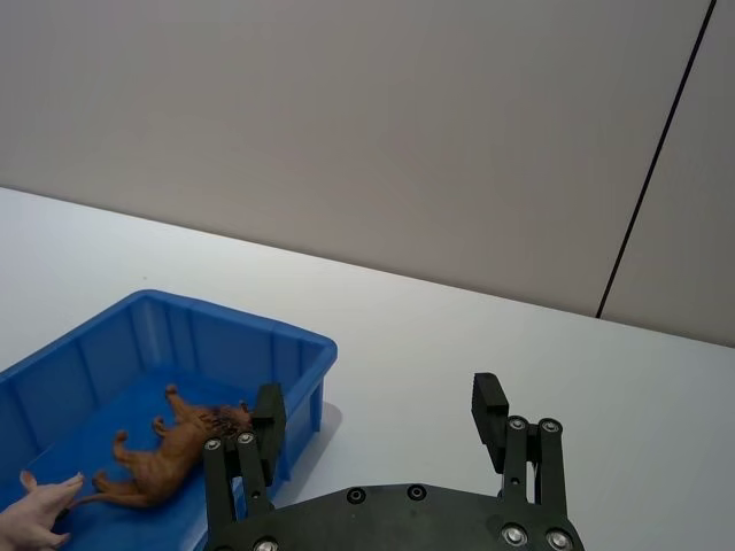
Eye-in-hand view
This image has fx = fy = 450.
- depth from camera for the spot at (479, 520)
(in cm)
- 10.0 centimetres
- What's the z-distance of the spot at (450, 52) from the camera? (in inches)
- 17.7 inches
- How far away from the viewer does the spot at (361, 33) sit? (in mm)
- 469 millimetres
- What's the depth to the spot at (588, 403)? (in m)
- 0.387 metres
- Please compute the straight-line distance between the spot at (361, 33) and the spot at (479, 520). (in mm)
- 482 millimetres
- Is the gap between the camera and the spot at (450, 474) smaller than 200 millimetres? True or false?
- False
